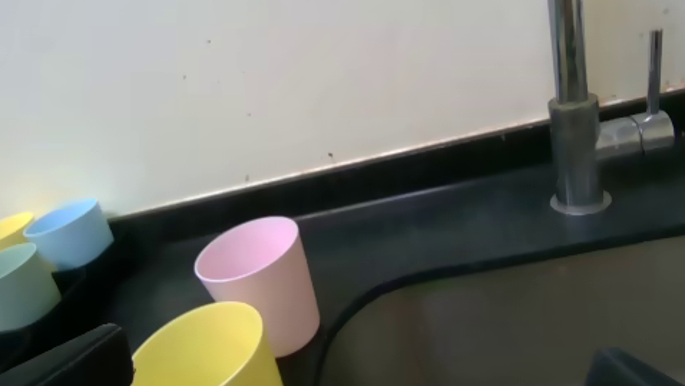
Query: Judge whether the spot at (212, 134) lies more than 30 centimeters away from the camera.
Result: yes
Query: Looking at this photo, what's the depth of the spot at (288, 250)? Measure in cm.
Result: Approximately 31.9 centimeters.
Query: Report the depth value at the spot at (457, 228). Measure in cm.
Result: 42.8 centimeters, roughly.
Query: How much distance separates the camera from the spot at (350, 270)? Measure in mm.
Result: That's 418 millimeters.
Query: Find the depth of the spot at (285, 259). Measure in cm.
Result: Looks like 31.7 centimeters.
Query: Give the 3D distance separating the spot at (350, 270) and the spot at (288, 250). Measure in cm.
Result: About 11.2 centimeters apart.
